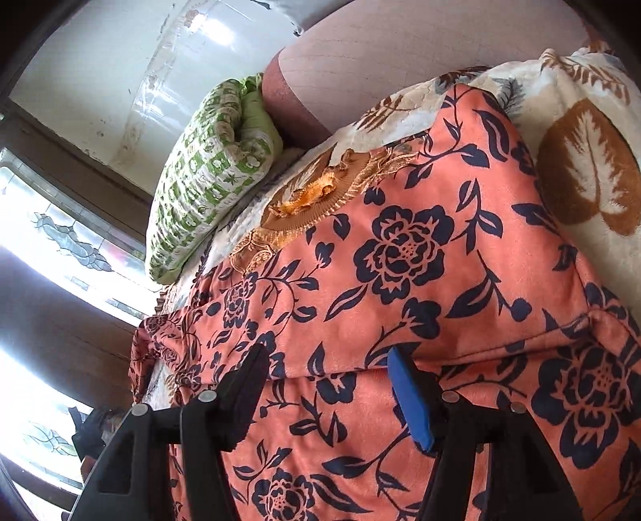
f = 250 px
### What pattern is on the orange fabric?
Dark flowers and leafy vines.

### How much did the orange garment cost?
I can't tell its price from the photo.

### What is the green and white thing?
It looks like a pillow or cushion.

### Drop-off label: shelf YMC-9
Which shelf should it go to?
It should go to shelf YMC-9.

### In the actual world, the point at column 522, row 269 is how far from the pillow at pixel column 200, row 180? No need to be exact.
48 centimetres

### Check whether the distance from the camera to the pillow at pixel column 200, row 180 is below 20 centimetres.
no

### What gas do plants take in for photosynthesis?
Plants take in carbon dioxide for photosynthesis.

